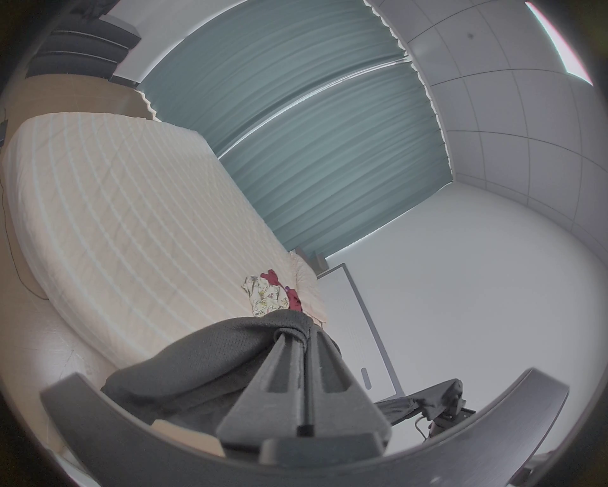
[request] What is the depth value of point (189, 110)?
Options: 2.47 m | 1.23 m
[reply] 1.23 m
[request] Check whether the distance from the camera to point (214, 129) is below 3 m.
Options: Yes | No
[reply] Yes
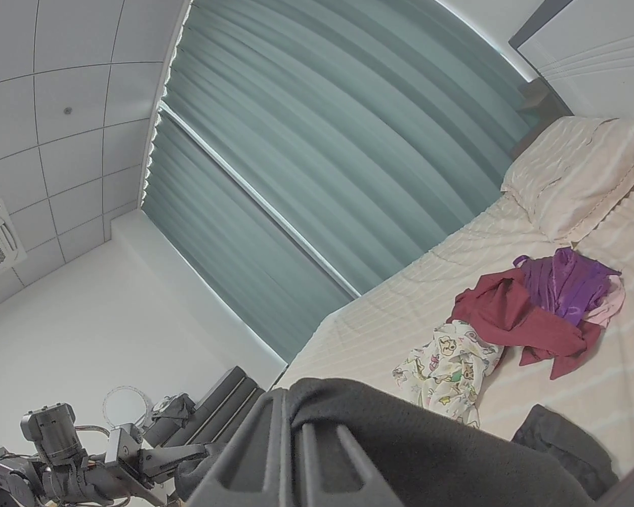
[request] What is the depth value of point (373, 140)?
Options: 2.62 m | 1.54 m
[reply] 1.54 m
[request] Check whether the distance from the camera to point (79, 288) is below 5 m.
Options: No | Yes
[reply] Yes
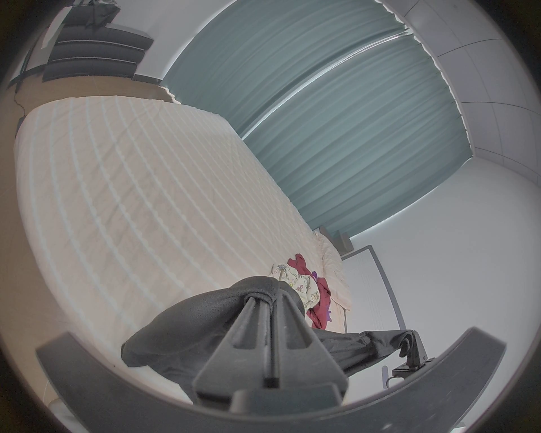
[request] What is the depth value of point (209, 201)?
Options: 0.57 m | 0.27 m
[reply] 0.57 m
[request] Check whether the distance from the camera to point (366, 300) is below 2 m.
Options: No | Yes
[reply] Yes
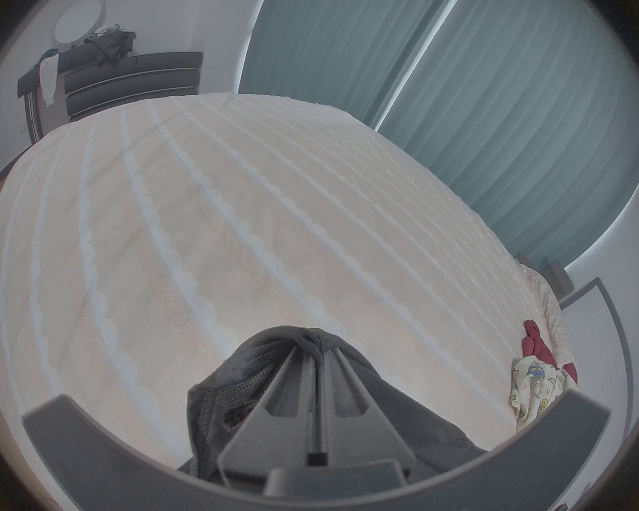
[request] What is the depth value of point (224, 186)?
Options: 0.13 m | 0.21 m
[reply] 0.21 m
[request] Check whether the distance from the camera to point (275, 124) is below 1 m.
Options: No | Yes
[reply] Yes
